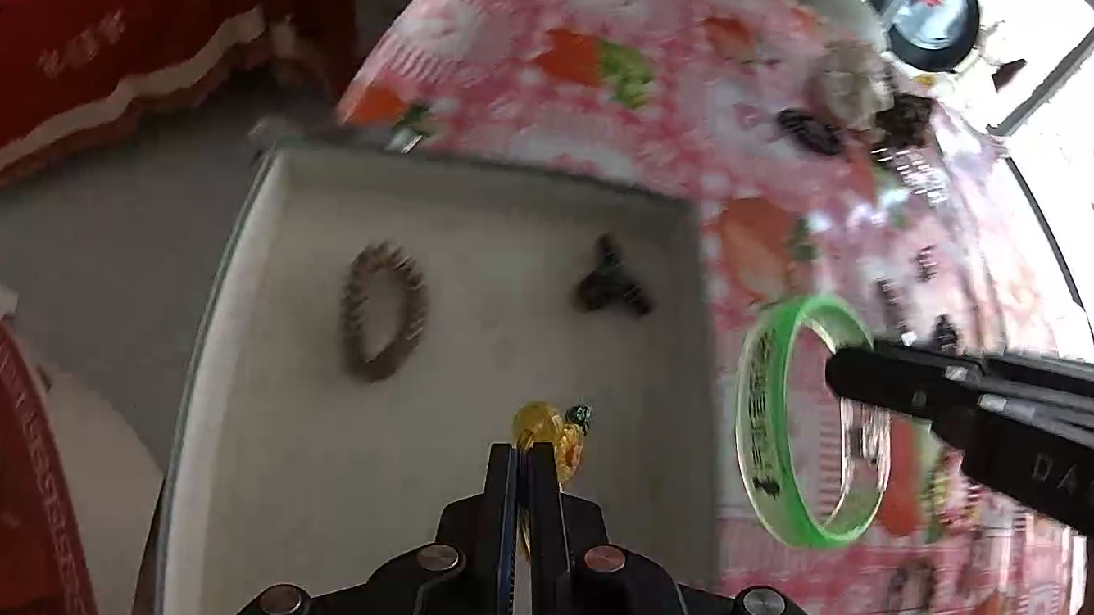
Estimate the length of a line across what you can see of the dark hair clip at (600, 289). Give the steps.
Real size ≈ 3.0 cm
Opposite edges: (575, 305), (629, 271)
Size in the image = √((629 - 575)² + (305 - 271)²) = 64 px
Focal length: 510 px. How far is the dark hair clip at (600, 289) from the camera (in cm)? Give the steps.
Distance = focal length × real size / size in the image = 510 × 3.0 / 64 = 23.9 cm
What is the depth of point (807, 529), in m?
0.113
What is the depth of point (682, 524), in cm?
19.8
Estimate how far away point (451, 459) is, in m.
0.199
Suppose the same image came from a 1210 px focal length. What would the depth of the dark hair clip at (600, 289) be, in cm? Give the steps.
Distance = focal length × real size / size in the image = 1210 × 3.0 / 64 = 56.7 cm
